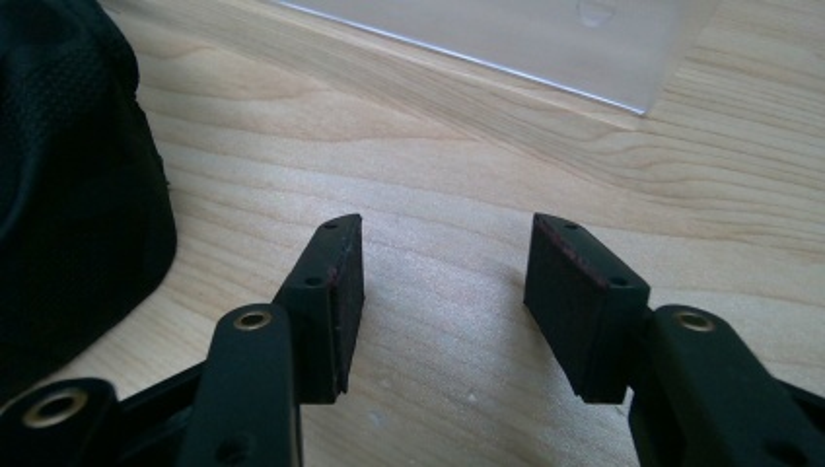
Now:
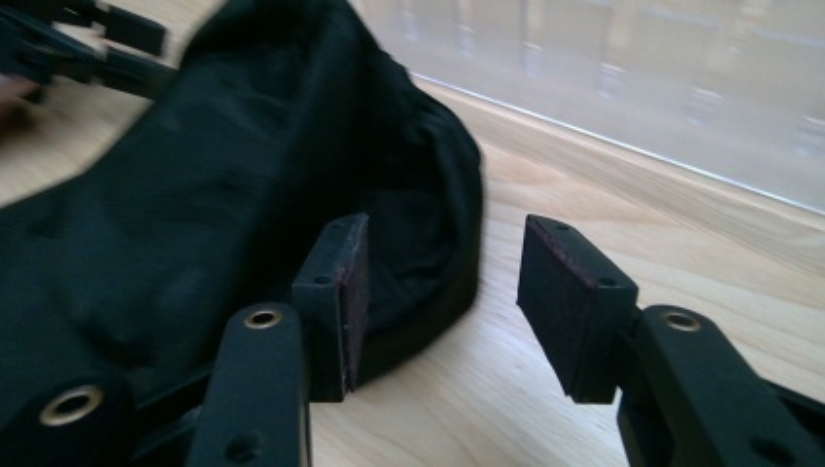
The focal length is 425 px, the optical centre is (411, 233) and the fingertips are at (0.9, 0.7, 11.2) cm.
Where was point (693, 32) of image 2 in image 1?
out of view
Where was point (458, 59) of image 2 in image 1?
out of view
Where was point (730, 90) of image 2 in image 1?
out of view
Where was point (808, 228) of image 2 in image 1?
[610, 128]
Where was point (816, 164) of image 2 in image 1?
[607, 39]
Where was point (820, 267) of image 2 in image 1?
[617, 175]
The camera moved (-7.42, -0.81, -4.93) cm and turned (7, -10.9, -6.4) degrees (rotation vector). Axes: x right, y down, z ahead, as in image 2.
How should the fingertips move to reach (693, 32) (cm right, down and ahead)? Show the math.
In image 1: out of view, so can't triangulate
Estimated depth ≈ 17.6 cm
Right of the camera = (x − centre x) × depth ÷ focal length = (693 − 411) × 17.6 ÷ 425 = 11.7 cm
Down from the camera = (y − centre y) × depth ÷ focal length = (32 − 233) × 17.6 ÷ 425 = -8.3 cm
Offset = (right, down, depth) − fingertips = (11.7, -8.3, 17.6) − (0.9, 0.7, 11.2) = (10.8, -9.0, 6.4) cm
Between the fingers? no
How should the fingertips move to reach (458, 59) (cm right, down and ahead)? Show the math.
In image 1: out of view, so can't triangulate
Estimated depth ≈ 26.5 cm
Right of the camera = (x − centre x) × depth ÷ focal length = (458 − 411) × 26.5 ÷ 425 = 2.9 cm
Down from the camera = (y − centre y) × depth ÷ focal length = (59 − 233) × 26.5 ÷ 425 = -10.8 cm
Offset = (right, down, depth) − fingertips = (2.9, -10.8, 26.5) − (0.9, 0.7, 11.2) = (2.0, -11.5, 15.3) cm
Between the fingers? no
